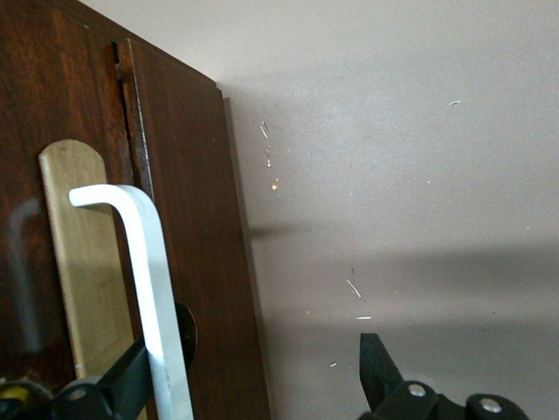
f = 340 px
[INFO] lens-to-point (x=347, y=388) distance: 10.5 inches.
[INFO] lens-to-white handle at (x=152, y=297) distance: 5.1 inches.
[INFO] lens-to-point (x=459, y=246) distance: 9.2 inches.
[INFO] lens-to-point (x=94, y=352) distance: 5.4 inches.
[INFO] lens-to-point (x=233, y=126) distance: 10.9 inches.
